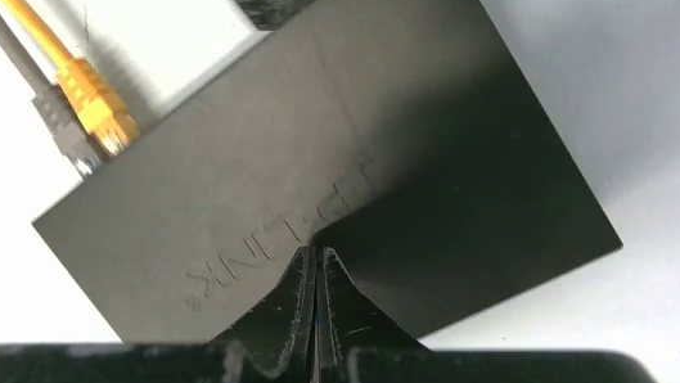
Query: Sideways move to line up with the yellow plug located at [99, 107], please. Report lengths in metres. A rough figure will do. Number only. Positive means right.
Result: -0.07
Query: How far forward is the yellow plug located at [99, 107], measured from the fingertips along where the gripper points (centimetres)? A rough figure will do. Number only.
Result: 4
